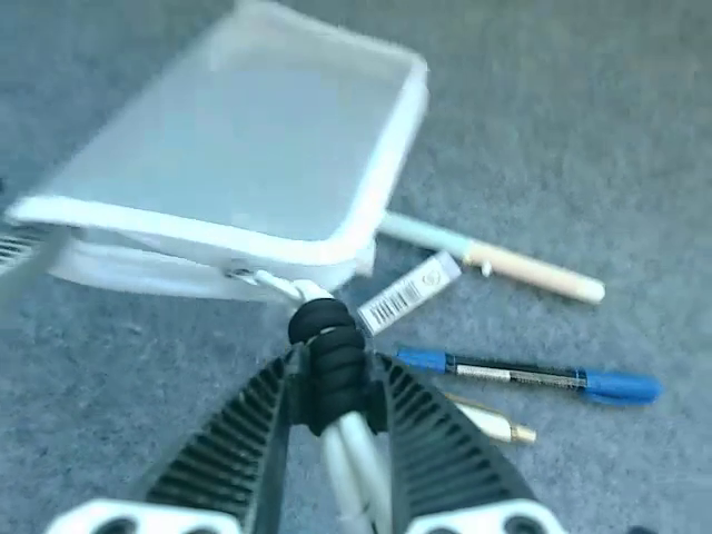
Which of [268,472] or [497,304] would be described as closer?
[268,472]

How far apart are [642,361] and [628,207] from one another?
0.306 feet

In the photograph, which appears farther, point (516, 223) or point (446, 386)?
point (516, 223)

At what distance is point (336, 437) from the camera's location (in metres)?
0.119

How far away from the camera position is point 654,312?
0.949ft

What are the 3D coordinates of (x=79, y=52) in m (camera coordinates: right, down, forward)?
(-0.185, -0.137, 0.321)

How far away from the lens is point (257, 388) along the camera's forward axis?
0.355ft

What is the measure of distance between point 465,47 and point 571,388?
22.8cm

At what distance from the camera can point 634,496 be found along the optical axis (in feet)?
0.845

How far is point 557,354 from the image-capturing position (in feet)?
0.914

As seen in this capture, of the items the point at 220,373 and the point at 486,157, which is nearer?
the point at 220,373

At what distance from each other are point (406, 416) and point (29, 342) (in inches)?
9.85

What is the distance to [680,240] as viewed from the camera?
0.997ft

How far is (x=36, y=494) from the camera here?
0.802ft

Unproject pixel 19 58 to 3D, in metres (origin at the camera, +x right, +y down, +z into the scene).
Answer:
(-0.223, -0.134, 0.318)

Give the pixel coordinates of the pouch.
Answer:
(256,145)

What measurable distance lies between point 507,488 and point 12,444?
26.8cm

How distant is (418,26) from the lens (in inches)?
13.41
